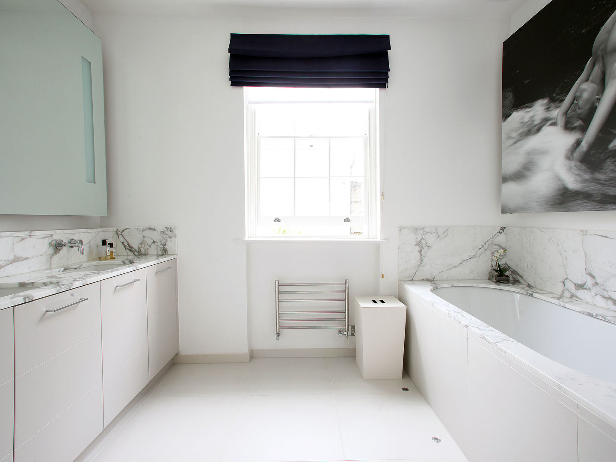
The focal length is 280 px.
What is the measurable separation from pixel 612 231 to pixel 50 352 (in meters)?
2.66

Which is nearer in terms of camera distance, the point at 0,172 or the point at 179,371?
the point at 0,172

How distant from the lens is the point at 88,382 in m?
1.27

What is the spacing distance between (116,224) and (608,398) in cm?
273

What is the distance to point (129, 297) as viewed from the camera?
5.23 feet

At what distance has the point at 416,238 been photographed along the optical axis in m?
2.22

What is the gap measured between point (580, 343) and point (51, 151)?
10.0 ft

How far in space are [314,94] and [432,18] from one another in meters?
1.05

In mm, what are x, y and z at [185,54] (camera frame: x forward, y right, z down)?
(2150, -929, -1334)

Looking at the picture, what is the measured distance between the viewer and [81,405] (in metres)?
1.23

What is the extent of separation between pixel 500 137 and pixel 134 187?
9.36 feet

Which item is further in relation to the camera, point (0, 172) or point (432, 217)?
point (432, 217)

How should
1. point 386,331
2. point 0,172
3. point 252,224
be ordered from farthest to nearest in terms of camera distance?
1. point 252,224
2. point 386,331
3. point 0,172

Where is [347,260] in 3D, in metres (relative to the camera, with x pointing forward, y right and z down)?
(2.27, 0.32, 0.24)

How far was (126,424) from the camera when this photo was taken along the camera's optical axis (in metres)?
1.53

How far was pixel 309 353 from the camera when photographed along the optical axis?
226 centimetres

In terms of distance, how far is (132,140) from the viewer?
216 cm

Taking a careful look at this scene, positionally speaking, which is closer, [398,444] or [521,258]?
[398,444]

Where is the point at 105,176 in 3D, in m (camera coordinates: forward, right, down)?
(2.08, -1.49, -0.40)

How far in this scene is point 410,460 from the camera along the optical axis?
1286 millimetres

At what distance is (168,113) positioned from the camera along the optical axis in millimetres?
2159

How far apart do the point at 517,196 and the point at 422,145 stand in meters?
0.75

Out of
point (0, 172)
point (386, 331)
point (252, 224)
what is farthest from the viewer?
point (252, 224)
